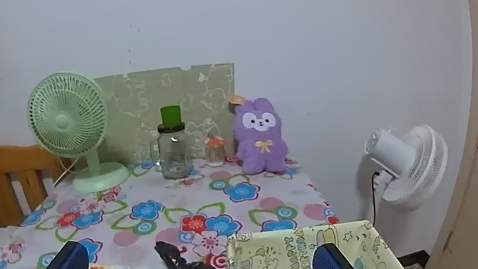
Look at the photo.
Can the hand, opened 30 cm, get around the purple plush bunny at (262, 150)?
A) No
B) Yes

B

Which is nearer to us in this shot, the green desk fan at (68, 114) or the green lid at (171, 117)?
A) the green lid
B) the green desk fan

B

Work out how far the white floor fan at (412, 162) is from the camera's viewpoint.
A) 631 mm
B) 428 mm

A

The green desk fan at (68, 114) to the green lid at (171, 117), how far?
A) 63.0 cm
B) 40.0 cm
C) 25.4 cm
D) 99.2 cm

C

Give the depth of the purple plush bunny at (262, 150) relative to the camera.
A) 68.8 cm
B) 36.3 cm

A

